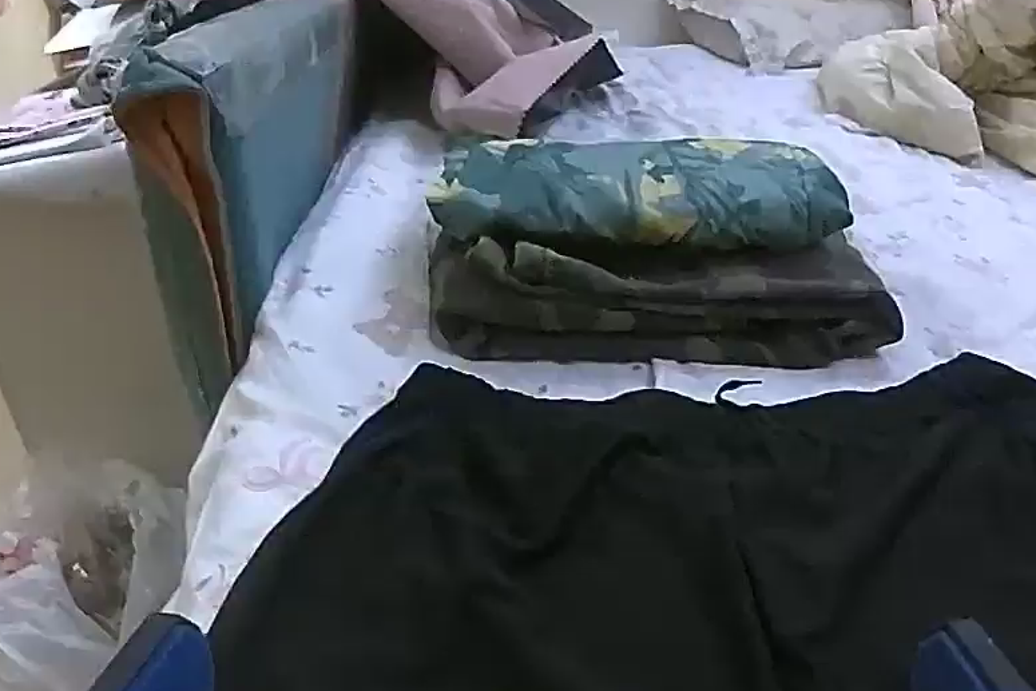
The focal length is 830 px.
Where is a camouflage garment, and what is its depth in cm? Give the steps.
Pixel: (691, 197)
Edges: (428, 197), (845, 194)
Size in the image = √((845 − 428)² + (197 − 194)²) = 417 px
Physical size ≈ 29.8 cm
Depth = focal length × physical size / size in the image = 830 × 29.8 / 417 = 59.3 cm
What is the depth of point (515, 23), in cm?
100.2
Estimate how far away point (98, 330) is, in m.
0.746
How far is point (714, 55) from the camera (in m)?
1.417
